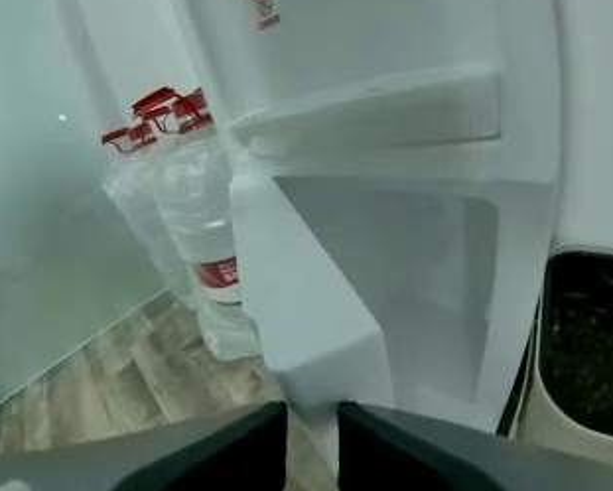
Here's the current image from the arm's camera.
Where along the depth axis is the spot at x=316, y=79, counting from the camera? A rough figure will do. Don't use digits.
nine inches

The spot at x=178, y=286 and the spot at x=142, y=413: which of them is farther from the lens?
the spot at x=178, y=286

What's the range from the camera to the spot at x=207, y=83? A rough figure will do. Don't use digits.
eleven inches

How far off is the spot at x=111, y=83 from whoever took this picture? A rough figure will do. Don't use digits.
twenty-seven inches

